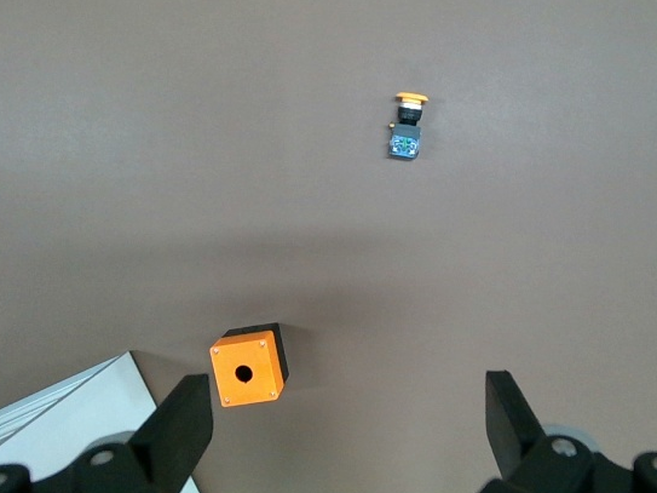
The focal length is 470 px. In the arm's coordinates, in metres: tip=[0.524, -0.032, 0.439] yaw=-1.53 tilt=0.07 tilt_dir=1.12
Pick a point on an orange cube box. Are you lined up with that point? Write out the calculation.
Orange cube box: pixel (248, 356)
Spot straight below the gripper: (388, 228)
Error right in the picture ≈ -0.168 m
Error up in the picture ≈ -0.148 m
Picture right, in the arm's axes = (cos(yaw), sin(yaw)) = (cos(-1.53), sin(-1.53)) = (0.041, -0.999)
Picture up, in the arm's axes = (-sin(yaw), cos(yaw)) = (0.999, 0.041)
Move = error right × picture right + error up × picture up = -0.168 × (0.041, -0.999) + (-0.148) × (0.999, 0.041) = (-0.155, 0.162) m
New position = tip + move = (0.524, -0.032) + (-0.155, 0.162) = (0.369, 0.130) m
Distance to move = √((-0.155)² + 0.162²) = 0.224 m
Lined up (within 0.02 m)? 0.224 ≥ 0.02, so no
